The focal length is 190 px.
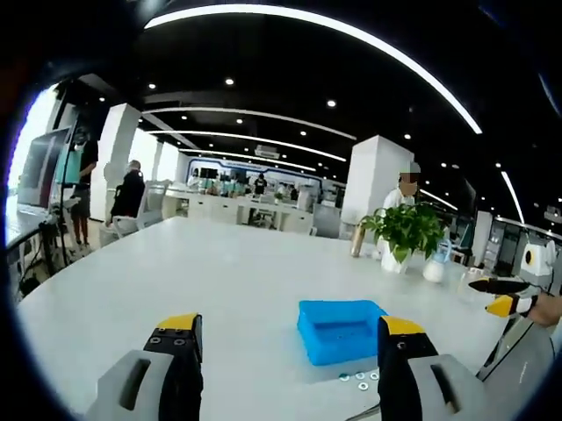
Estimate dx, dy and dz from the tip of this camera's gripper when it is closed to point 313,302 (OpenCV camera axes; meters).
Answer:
(0.038, 0.076, 0.203)

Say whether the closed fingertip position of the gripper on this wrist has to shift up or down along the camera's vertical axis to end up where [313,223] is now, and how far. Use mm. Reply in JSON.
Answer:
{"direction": "up", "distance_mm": 135}

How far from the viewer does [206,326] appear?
0.261 metres

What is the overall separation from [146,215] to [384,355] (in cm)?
170.7

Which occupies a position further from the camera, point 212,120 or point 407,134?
point 212,120

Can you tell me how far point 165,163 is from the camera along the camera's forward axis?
14.581 ft

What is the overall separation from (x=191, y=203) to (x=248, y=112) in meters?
2.079

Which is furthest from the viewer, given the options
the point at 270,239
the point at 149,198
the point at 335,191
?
the point at 335,191

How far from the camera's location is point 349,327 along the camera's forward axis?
32.8cm

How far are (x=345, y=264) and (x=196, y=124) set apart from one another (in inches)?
187.08

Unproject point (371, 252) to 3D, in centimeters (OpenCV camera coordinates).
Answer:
(48.3, 14.3, 104.8)

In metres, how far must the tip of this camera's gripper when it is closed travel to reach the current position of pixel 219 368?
0.180

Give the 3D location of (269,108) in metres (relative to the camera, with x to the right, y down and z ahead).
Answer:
(-0.406, -2.199, 2.847)

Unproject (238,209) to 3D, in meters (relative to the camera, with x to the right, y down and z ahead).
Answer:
(-0.750, -0.276, 2.540)

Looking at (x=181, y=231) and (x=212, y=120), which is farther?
(x=212, y=120)

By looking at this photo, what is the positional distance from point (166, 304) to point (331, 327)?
32.8 cm

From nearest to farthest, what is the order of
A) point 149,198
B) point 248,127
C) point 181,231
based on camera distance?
point 181,231 → point 149,198 → point 248,127

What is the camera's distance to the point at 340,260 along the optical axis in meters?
0.797

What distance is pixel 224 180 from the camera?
4.914 metres

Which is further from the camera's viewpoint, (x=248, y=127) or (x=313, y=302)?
(x=248, y=127)

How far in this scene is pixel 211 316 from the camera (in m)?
0.292

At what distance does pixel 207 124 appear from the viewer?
11.951ft

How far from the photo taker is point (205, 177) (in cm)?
450.1

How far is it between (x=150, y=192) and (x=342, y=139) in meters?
3.843

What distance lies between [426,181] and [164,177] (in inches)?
304.13

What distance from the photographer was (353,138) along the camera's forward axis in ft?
11.028

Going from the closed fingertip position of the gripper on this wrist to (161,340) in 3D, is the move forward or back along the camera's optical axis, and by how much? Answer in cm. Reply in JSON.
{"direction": "back", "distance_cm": 5.3}
